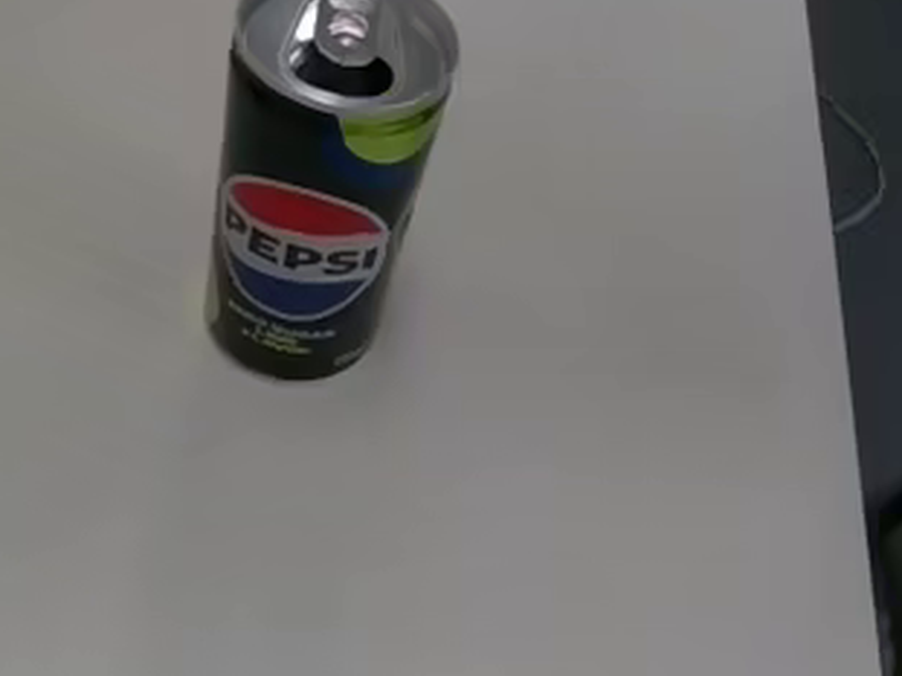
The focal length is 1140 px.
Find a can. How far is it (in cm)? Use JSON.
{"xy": [334, 108], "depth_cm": 24.6}
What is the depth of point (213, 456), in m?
0.31
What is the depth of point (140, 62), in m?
0.40
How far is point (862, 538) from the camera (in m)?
0.33
